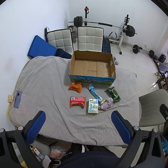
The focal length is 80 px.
- the yellow-blue carton at x=93, y=106_width: 6.3 cm
- the yellow-blue carton at x=93, y=106 end-to-end length: 9.3 cm
